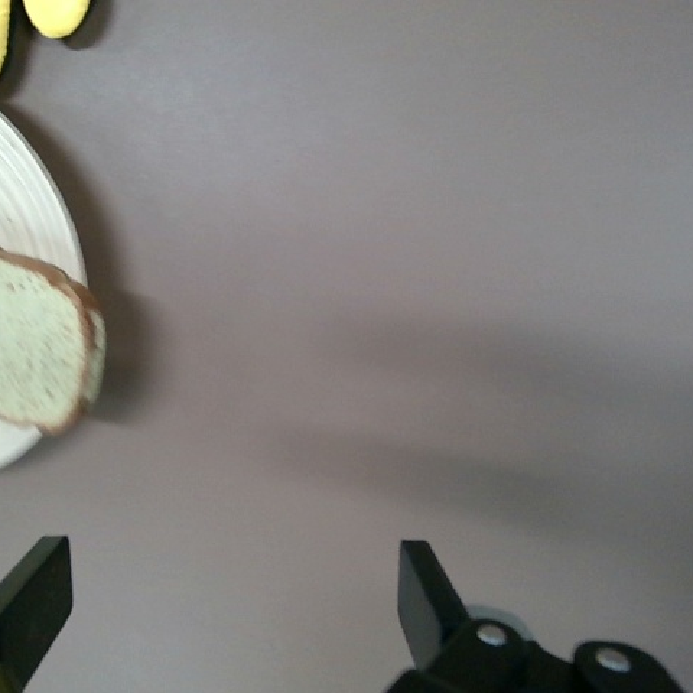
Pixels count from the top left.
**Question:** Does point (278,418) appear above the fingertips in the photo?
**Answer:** Yes.

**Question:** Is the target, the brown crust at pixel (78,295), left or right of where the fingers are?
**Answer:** Going by the photo, left.

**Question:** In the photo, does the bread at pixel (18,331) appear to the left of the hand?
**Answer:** Yes.

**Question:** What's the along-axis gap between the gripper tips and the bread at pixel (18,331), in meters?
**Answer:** Around 0.208 m forward.

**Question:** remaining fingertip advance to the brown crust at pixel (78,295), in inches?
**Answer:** The brown crust at pixel (78,295) is 7.5 in ahead.

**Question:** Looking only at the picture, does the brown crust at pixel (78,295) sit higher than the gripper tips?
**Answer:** Yes.

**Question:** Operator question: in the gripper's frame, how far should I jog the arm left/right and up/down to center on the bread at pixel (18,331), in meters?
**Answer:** The sideways and vertical offset from the gripper's axis to the bread at pixel (18,331) is 0.156 m left and 0.048 m up.

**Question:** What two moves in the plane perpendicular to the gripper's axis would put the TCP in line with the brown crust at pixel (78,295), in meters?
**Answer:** Aligning the claw with the brown crust at pixel (78,295) in the gripper's own frame takes 0.109 m left and 0.071 m up.

